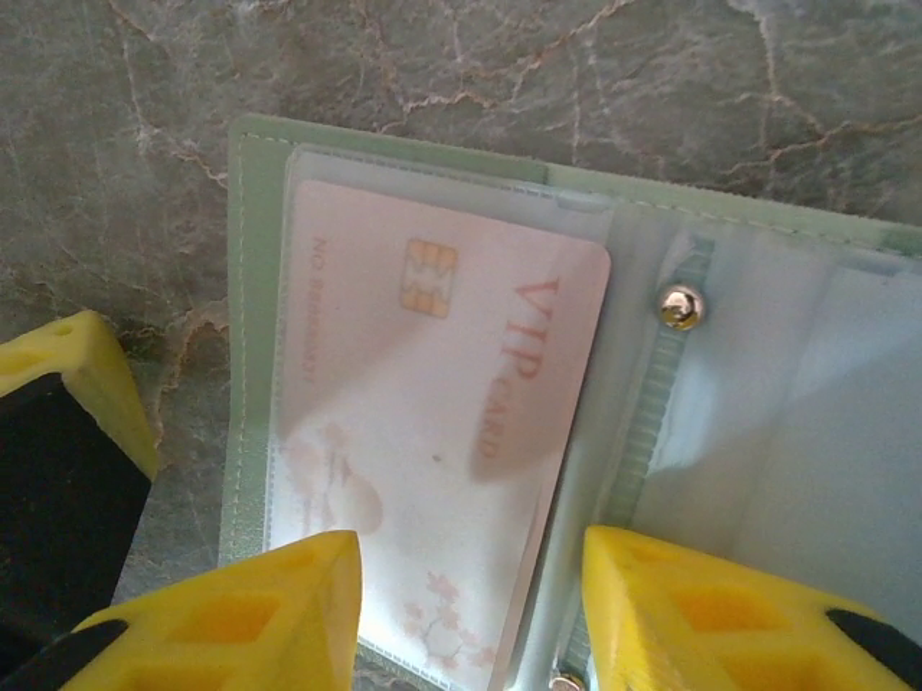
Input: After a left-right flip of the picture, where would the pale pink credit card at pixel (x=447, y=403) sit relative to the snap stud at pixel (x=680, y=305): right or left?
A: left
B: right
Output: B
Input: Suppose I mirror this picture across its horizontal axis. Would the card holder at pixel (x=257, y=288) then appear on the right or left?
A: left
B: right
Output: A
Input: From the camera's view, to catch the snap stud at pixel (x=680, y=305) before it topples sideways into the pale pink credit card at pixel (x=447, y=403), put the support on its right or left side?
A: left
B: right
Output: A
